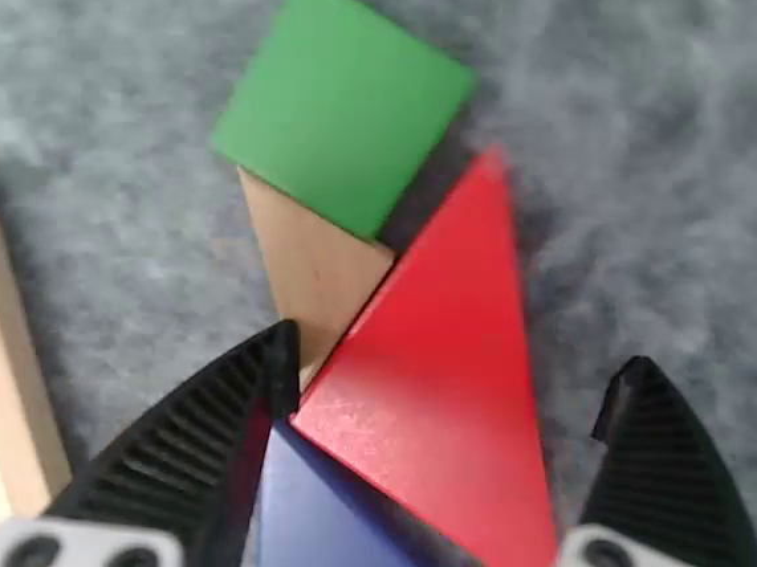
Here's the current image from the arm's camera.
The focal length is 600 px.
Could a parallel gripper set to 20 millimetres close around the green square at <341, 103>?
Nope.
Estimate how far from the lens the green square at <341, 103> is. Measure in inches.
Approx. 4.2 inches.
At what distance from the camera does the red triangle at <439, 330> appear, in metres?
Approx. 0.111 metres.
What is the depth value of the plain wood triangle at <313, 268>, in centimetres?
Approx. 11.8 centimetres.
